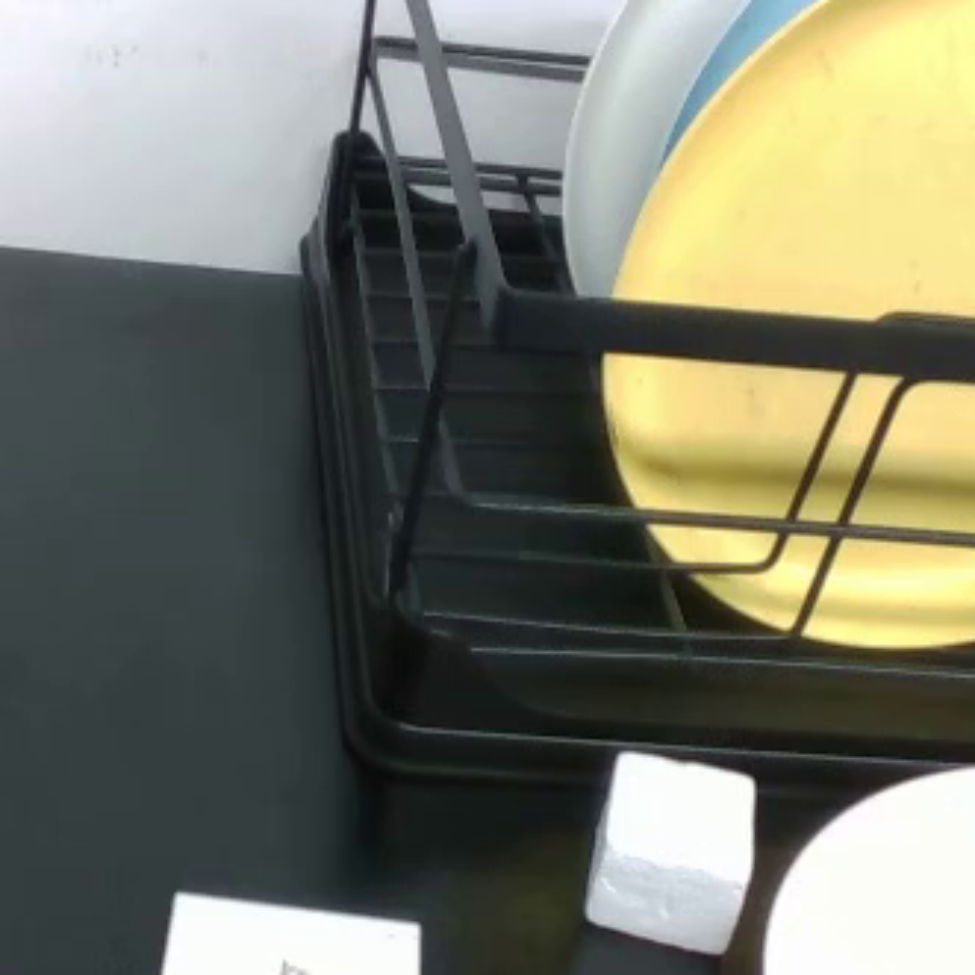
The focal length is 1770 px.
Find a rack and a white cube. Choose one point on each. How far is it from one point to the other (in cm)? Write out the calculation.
Rack: pixel (522, 637), depth ≈ 48.8 cm
White cube: pixel (673, 858), depth ≈ 41.3 cm
Offset across the image ≈ 6.0 cm
Depth offset = 48.8 - 41.3 = 7.5 cm
Distance = √(offset across the image² + depth offset²) = √(6.0² + 7.5²) = 9.6 cm
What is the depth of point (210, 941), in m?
0.366
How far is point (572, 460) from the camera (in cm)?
58.7
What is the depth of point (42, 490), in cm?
54.4
